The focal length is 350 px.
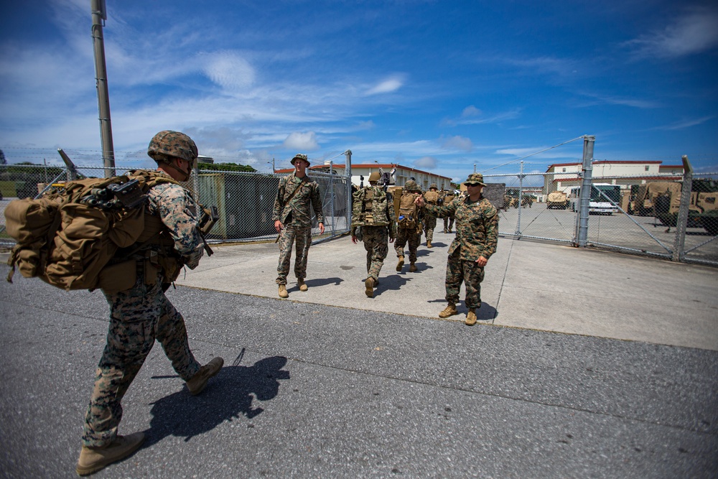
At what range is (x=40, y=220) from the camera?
1712 mm

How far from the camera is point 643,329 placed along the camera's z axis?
3992mm

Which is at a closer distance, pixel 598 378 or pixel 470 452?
pixel 470 452

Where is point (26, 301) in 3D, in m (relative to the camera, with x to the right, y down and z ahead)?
(-4.47, 0.83, 4.75)

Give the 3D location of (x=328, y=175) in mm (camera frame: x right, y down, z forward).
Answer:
(-987, -2066, 11445)

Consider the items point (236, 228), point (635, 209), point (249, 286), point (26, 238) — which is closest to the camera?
point (26, 238)

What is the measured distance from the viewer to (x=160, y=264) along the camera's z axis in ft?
7.15

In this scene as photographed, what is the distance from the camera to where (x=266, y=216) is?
1177 centimetres

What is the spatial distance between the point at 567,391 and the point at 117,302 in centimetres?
325

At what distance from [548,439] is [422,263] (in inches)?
218

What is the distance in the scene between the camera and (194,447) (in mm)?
2162

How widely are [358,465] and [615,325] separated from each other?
3.65 m

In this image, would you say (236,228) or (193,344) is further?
(236,228)

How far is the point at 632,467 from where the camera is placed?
6.70 feet

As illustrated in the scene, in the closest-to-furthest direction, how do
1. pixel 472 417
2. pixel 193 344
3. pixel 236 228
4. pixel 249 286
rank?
pixel 472 417 → pixel 193 344 → pixel 249 286 → pixel 236 228

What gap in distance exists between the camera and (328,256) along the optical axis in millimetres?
8422

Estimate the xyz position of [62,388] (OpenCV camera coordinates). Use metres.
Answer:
(-2.30, 1.16, 2.74)

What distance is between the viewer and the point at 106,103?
744 cm

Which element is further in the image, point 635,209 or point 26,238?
point 635,209

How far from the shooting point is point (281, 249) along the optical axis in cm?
517

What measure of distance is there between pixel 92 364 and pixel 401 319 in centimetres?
304

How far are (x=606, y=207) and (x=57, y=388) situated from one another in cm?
1450

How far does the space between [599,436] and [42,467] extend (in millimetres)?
3363
